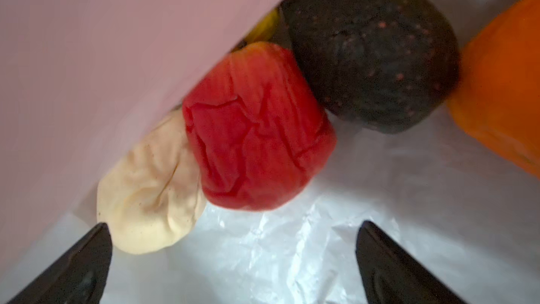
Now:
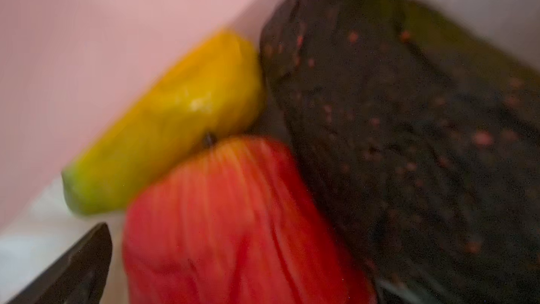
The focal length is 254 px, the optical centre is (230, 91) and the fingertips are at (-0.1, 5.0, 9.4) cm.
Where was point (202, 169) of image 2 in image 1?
[240, 55]
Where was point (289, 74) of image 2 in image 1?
[295, 0]
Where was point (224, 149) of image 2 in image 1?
[253, 46]
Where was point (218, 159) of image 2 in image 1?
[248, 50]
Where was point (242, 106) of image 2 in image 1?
[264, 28]
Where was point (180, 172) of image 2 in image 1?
[227, 57]
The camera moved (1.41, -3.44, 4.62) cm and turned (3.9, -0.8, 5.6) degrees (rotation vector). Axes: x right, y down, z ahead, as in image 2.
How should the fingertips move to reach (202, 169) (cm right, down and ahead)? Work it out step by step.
Match in image 1: (240, 55)
Lens distortion: small, but non-square pixels can throw off triangulation
Depth by eye ≈ 7.5 cm
Right of the camera ≈ -0.8 cm
Down from the camera ≈ 2.1 cm
From the fingertips = (right, down, depth) − fingertips = (-0.8, 2.1, 7.5) − (-0.1, 5.0, 9.4) = (-0.7, -2.9, -1.9) cm
Between the fingers? no
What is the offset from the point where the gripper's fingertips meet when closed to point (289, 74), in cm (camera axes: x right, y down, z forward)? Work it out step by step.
Match in image 1: (295, 0)
Lens distortion: small, but non-square pixels can throw off triangulation
Depth by eye ≈ 7.8 cm
Right of the camera = (x − centre x) × depth ÷ focal length = (289 − 230) × 7.8 ÷ 254 = 1.8 cm
Down from the camera = (y − centre y) × depth ÷ focal length = (74 − 91) × 7.8 ÷ 254 = -0.5 cm
From the fingertips = (right, down, depth) − fingertips = (1.8, -0.5, 7.8) − (-0.1, 5.0, 9.4) = (1.9, -5.5, -1.6) cm
Between the fingers? no
